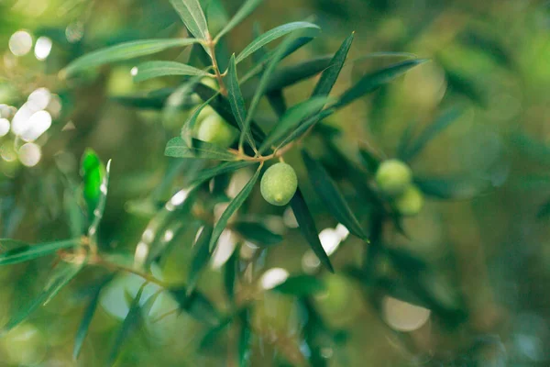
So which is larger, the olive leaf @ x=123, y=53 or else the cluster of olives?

the olive leaf

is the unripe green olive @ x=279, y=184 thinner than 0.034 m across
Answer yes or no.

yes

